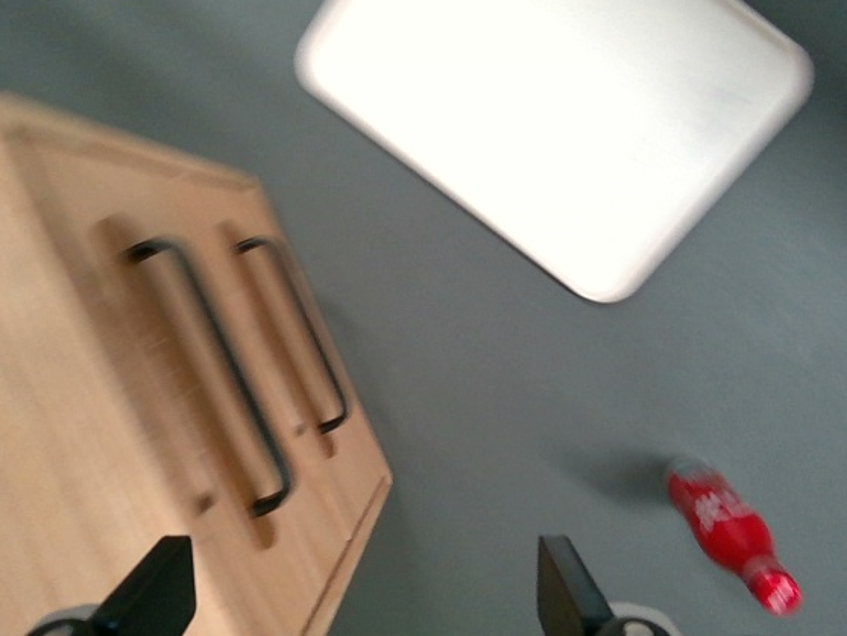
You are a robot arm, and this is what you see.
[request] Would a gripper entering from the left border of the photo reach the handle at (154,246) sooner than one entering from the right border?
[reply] Yes.
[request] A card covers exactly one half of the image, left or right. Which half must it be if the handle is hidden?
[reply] Left.
